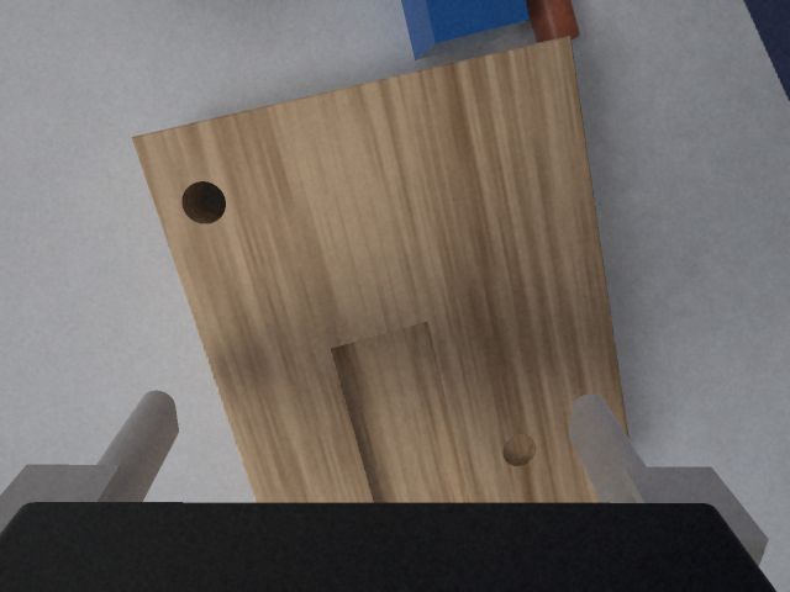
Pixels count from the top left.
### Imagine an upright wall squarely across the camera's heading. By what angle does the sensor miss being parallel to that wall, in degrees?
74

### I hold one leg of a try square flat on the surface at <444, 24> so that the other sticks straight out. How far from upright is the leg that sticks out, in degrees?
0

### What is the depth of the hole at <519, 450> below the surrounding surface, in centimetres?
0.4

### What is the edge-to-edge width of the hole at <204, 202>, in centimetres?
1.2

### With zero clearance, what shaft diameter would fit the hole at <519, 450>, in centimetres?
1.2

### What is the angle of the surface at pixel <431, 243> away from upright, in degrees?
90

